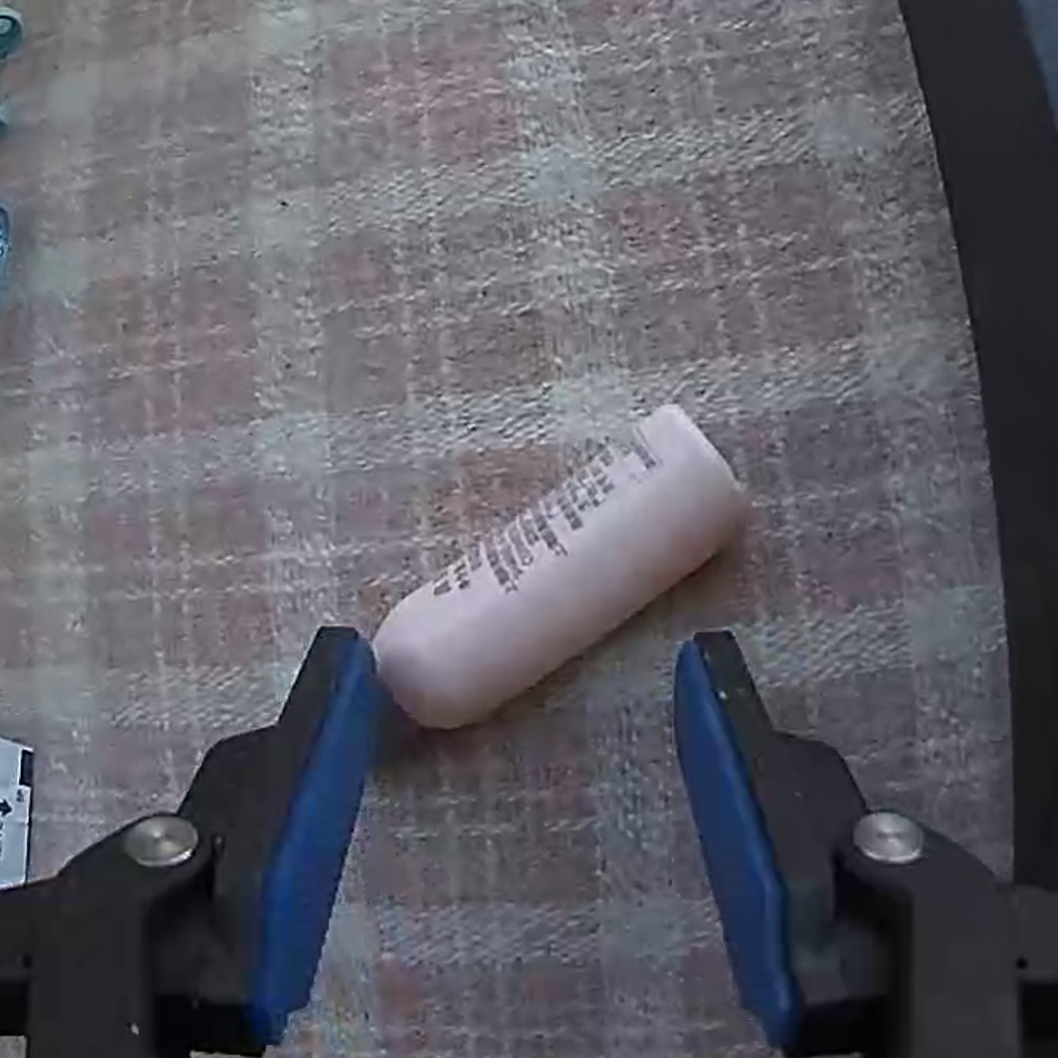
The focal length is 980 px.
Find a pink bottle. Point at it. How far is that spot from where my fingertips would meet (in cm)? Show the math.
Where the fingertips would meet: pixel (531, 670), depth ≈ 12.9 cm
Pink bottle: pixel (656, 507), depth ≈ 12.3 cm
Forward = object depth - fingertip depth = 12.3 - 12.9 = -0.6 cm
Right of the fingertips ≈ 1.6 cm
Down from the fingertips ≈ -2.3 cm
Straight-line distance = √(forward² + right² + down²) = √((-0.6)² + 1.6² + (-2.3)²) = 2.9 cm
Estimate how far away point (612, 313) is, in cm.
14.9
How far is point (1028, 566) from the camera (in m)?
0.117
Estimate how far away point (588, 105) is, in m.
0.157
